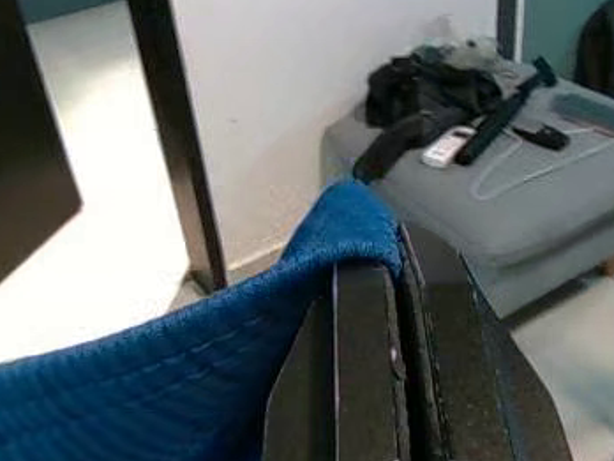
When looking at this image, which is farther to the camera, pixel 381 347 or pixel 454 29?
pixel 454 29

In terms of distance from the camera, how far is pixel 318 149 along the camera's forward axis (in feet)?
4.443

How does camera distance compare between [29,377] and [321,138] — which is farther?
[321,138]

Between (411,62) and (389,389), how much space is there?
1.189 metres

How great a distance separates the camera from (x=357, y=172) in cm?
123.3

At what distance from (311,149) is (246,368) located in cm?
126.5

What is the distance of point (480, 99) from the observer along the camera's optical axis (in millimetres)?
1211

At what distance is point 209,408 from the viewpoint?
0.098 m

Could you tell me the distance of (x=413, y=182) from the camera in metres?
1.159

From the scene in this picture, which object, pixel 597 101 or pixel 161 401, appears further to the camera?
pixel 597 101

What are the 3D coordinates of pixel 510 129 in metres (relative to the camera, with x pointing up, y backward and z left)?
(0.174, -1.200, -0.352)

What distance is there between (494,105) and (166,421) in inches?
47.31

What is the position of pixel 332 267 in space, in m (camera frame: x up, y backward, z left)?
(-0.004, -0.087, -0.003)

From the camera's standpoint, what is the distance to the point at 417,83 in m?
1.199

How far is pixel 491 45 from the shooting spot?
4.103ft

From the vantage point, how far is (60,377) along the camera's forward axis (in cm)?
9.6

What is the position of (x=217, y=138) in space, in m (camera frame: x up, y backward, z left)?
(0.163, -1.243, 0.155)

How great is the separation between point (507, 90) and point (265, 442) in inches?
49.82

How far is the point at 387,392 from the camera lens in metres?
0.072

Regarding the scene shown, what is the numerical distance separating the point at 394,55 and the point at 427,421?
132.5 centimetres

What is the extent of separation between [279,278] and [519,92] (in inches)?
49.06
